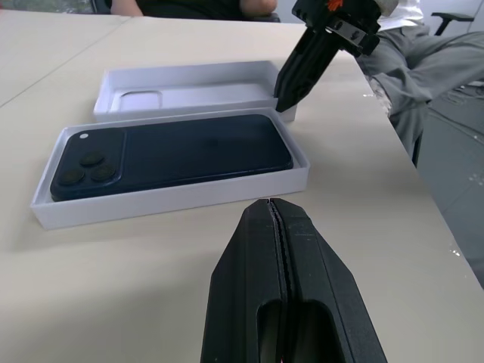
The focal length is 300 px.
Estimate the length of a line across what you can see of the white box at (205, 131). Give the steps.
Physical size ≈ 19.8 cm
Endpoints: (51, 154), (293, 118)
Size in pixels = √((293 − 51)² + (154 − 118)²) = 245 px
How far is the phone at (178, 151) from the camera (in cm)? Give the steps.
Physical size ≈ 15.6 cm
Endpoints: (56, 168), (281, 138)
Size in pixels = √((281 − 56)² + (168 − 138)²) = 227 px
Distance = focal length × physical size / size in pixels = 300 × 15.6 / 227 = 20.6 cm
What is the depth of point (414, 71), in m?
0.882
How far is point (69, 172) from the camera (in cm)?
18.8
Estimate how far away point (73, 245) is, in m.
0.172
